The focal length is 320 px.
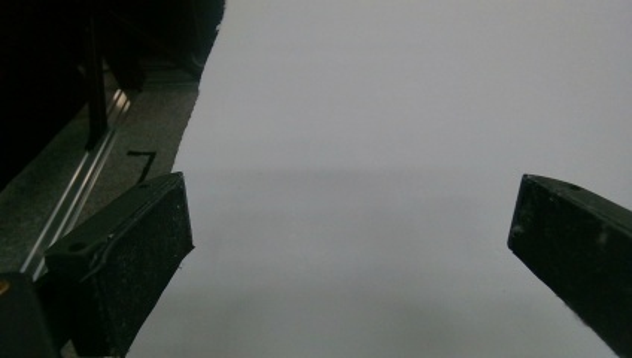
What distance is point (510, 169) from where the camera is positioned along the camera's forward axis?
0.605 ft

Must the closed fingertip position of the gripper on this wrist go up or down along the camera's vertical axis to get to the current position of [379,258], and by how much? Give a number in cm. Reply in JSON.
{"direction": "down", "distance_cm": 3.2}

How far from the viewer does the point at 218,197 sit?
18.0cm

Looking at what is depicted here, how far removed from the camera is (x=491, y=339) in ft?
0.422

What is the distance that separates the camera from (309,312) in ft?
0.456

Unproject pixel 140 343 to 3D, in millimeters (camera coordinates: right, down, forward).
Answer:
(-72, 68, 132)

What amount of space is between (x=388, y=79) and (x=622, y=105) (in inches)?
6.05

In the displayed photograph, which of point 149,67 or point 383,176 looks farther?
point 149,67

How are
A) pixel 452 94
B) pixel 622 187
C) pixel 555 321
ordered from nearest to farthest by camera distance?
pixel 555 321 → pixel 622 187 → pixel 452 94

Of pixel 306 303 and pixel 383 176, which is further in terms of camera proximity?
pixel 383 176

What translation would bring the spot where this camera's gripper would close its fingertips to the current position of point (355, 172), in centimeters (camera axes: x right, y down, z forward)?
(1.3, -1.0, 7.5)

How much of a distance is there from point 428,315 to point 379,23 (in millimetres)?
251

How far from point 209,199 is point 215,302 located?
0.058 m

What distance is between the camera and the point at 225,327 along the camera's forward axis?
0.136 m

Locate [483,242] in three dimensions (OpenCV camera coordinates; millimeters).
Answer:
(83, 31, 157)

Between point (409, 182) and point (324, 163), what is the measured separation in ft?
0.164

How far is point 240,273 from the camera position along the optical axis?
0.498ft

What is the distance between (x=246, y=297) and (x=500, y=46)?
0.269 m

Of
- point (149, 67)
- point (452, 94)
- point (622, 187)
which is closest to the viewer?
point (622, 187)

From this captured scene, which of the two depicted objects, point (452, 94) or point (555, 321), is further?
point (452, 94)

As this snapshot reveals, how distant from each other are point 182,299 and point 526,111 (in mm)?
234

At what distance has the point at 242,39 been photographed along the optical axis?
280 millimetres

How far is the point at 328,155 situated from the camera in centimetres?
19.6

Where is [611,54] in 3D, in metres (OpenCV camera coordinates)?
(0.231, -0.096, 0.249)

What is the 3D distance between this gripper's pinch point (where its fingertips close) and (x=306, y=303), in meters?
0.058

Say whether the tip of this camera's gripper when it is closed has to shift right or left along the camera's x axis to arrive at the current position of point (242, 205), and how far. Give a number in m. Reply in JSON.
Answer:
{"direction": "left", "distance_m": 0.050}

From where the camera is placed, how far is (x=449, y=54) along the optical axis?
257 millimetres
